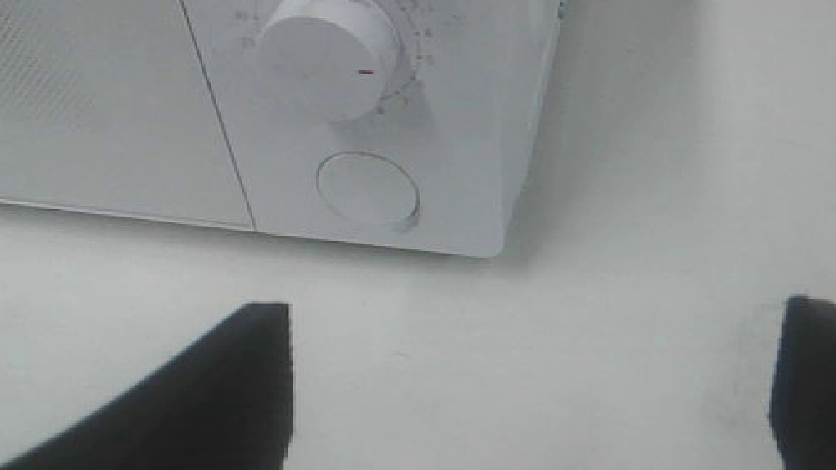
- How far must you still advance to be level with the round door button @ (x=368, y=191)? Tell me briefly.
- Approximately 16.2 centimetres.
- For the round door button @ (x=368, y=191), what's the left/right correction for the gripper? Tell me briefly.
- About 5.3 centimetres to the left, I think.
